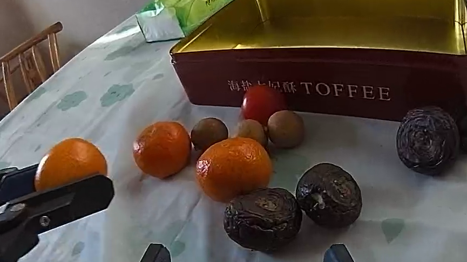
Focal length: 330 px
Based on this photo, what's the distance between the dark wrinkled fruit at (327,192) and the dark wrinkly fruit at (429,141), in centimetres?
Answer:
6.3 cm
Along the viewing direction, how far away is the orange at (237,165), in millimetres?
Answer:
175 mm
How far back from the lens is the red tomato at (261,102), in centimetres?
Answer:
22.0 cm
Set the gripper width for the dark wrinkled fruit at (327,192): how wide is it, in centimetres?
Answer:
3.4 cm
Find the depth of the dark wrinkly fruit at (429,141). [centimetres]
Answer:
15.5 cm
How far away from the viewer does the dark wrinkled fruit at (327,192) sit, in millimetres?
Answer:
150 mm
